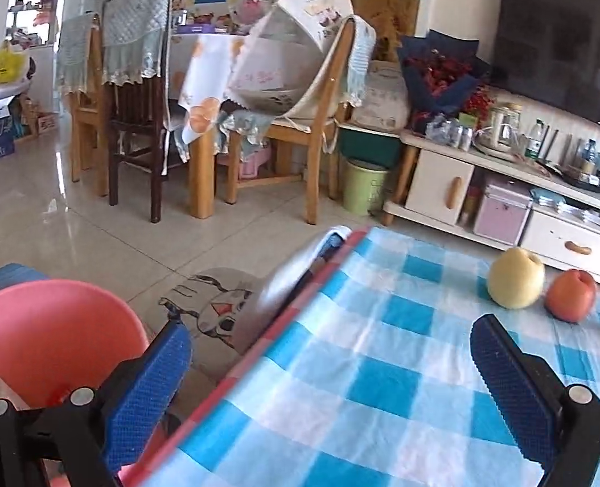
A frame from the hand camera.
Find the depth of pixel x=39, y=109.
2.461m
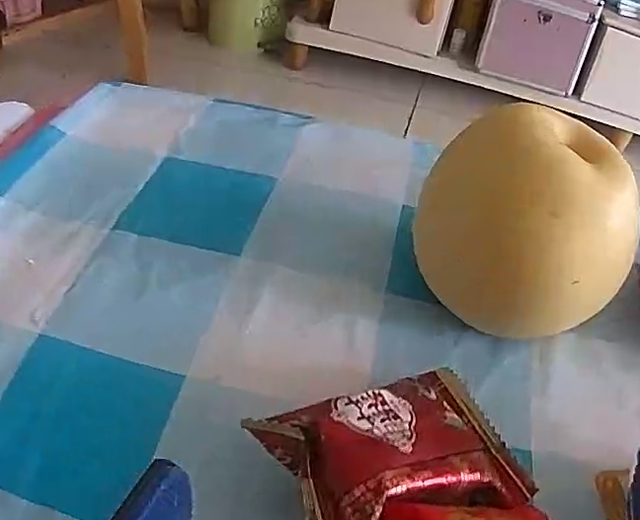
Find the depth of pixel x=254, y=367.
0.191m
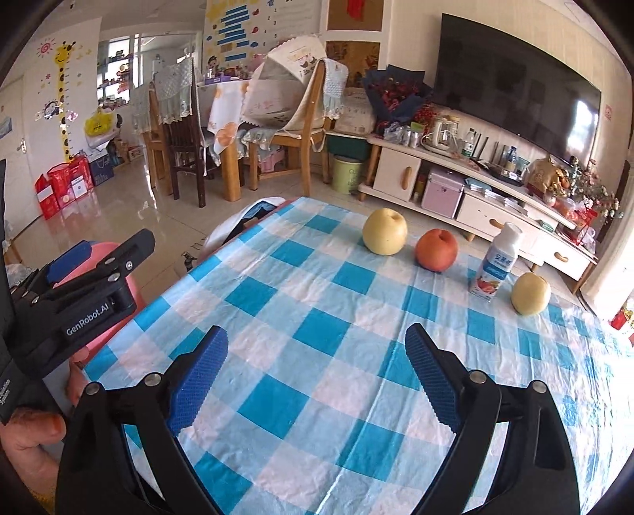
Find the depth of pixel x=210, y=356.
0.092m
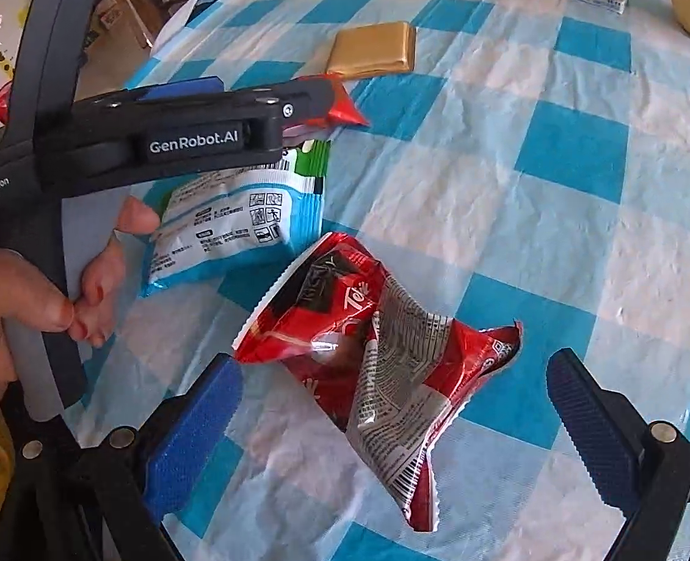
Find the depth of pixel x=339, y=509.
0.130m
